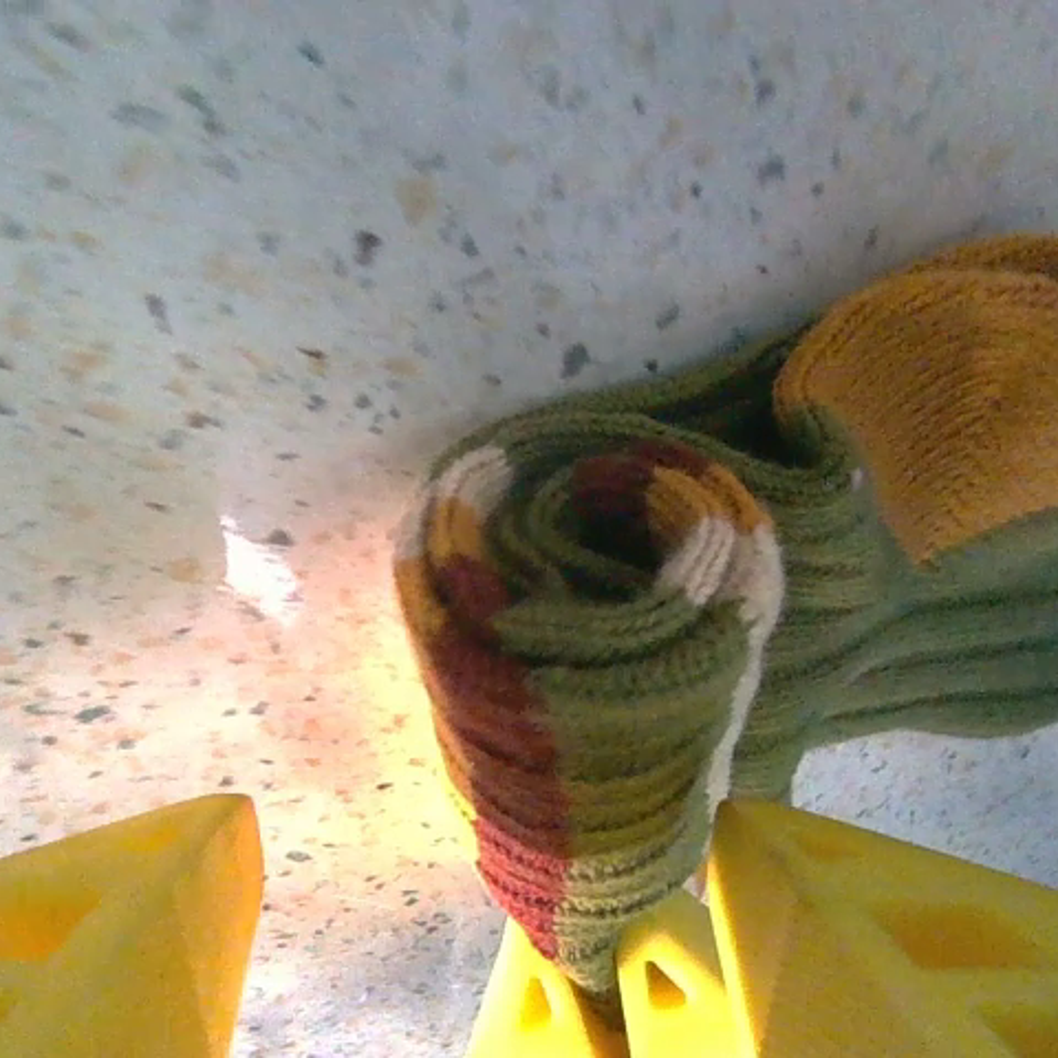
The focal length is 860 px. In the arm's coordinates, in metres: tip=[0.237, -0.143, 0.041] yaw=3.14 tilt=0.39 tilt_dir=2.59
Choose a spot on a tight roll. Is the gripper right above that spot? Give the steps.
Tight roll: at (587, 640)
Going straight down, the gripper lands at: (481, 838)
Gap right in the image ≈ 0.011 m
Gap up in the image ≈ 0.025 m
Image right, in the arm's axes = (cos(yaw), sin(yaw)) = (cos(3.14), sin(3.14)) = (-1.000, 0.002)
Image up, in the arm's axes = (-sin(yaw), cos(yaw)) = (-0.002, -1.000)
Move = gap right × image right + gap up × image up = 0.011 × (-1.000, 0.002) + 0.025 × (-0.002, -1.000) = (-0.011, -0.025) m
Goal = tip + move = (0.237, -0.143) + (-0.011, -0.025) = (0.226, -0.168) m
Length of the move = √((-0.011)² + (-0.025)²) = 0.027 m
Lined up (within 0.02 m)? 0.027 ≥ 0.02, so no
